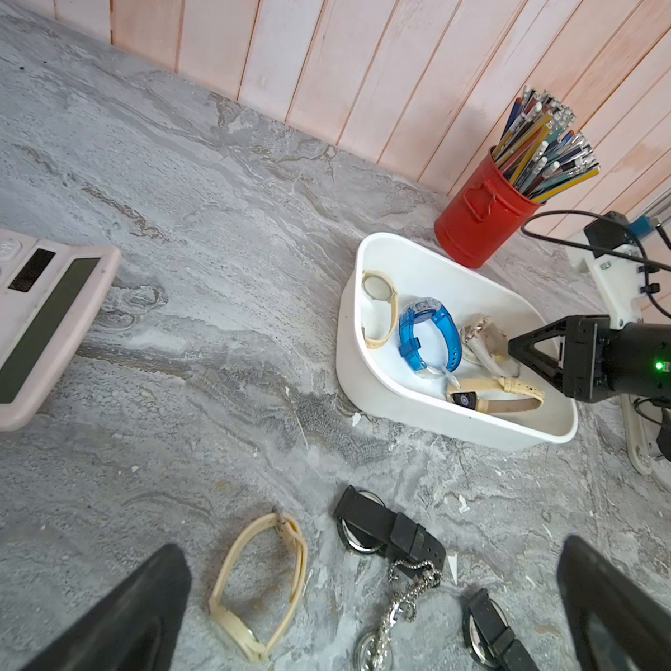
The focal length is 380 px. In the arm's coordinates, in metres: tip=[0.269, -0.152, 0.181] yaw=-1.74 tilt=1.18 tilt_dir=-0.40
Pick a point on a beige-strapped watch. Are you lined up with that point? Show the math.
Beige-strapped watch: at (231, 623)
Spot straight below the gripper: (231, 607)
Gap right in the image: about -0.004 m
Gap up in the image: about -0.008 m
Image right, in the arm's axes = (cos(yaw), sin(yaw)) = (cos(-1.74), sin(-1.74)) = (-0.168, -0.986)
Image up, in the arm's axes = (-sin(yaw), cos(yaw)) = (0.986, -0.168)
Move = gap right * image right + gap up * image up = -0.004 * (-0.168, -0.986) + (-0.008) * (0.986, -0.168) = (-0.007, 0.005) m
New position = tip + move = (0.269, -0.152) + (-0.007, 0.005) = (0.262, -0.147) m
Distance to move = sqrt((-0.007)^2 + 0.005^2) = 0.009 m
Lined up (within 0.02 m)? 0.009 < 0.02, so yes
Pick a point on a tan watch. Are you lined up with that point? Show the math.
Tan watch: at (469, 383)
Spot straight below the gripper: (231, 607)
Gap right in the image: about 0.179 m
Gap up in the image: about 0.172 m
Image right, in the arm's axes = (cos(yaw), sin(yaw)) = (cos(-1.74), sin(-1.74)) = (-0.168, -0.986)
Image up, in the arm's axes = (-sin(yaw), cos(yaw)) = (0.986, -0.168)
Move = gap right * image right + gap up * image up = 0.179 * (-0.168, -0.986) + 0.172 * (0.986, -0.168) = (0.140, -0.205) m
New position = tip + move = (0.269, -0.152) + (0.140, -0.205) = (0.409, -0.357) m
Distance to move = sqrt(0.140^2 + (-0.205)^2) = 0.248 m
Lined up (within 0.02 m)? 0.248 >= 0.02, so no
